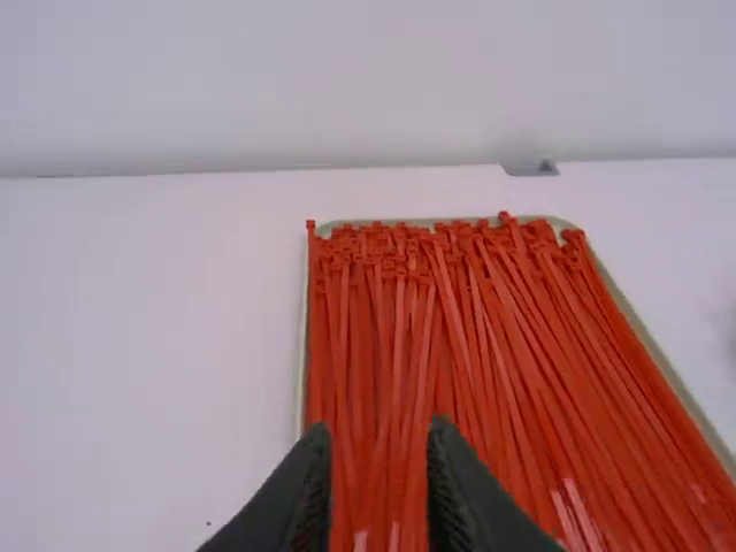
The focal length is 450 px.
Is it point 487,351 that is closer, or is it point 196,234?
point 487,351

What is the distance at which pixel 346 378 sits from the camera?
305 mm

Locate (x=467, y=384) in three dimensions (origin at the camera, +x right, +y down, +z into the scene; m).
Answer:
(0.059, 0.069, 0.298)

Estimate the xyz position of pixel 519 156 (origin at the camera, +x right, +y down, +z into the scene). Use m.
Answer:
(0.182, -0.159, 0.576)

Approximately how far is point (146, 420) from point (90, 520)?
2.39 inches

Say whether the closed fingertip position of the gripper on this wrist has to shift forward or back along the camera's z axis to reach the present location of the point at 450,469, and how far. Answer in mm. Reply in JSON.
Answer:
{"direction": "back", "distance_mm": 24}

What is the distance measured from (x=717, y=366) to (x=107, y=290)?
19.02 inches

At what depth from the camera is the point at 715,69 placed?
527 millimetres

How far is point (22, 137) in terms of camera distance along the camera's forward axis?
49.2cm

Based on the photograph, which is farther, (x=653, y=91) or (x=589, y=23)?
(x=653, y=91)

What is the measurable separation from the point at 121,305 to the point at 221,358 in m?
0.107

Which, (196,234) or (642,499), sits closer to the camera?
(642,499)

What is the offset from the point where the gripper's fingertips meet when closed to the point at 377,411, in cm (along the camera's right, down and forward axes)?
(-0.1, 5.0, 19.4)

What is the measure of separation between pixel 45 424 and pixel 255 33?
15.39 inches

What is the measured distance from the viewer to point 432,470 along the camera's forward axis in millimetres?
85

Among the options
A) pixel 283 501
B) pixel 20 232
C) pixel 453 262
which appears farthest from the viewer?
pixel 20 232

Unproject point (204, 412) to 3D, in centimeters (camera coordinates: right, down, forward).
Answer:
(-11.3, 8.6, 29.2)

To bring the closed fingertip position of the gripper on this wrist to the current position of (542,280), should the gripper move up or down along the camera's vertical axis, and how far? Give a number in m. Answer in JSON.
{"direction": "up", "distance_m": 0.035}

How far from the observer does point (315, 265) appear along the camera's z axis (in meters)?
0.384

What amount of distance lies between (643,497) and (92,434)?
1.082ft

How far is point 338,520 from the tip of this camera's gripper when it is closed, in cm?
17.2

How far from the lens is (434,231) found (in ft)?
1.424

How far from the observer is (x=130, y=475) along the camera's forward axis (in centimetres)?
26.0

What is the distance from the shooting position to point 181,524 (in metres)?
0.241

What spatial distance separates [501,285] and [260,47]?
0.343 meters

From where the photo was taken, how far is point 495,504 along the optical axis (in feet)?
0.198

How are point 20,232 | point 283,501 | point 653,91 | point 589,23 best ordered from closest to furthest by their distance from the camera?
point 283,501 → point 20,232 → point 589,23 → point 653,91
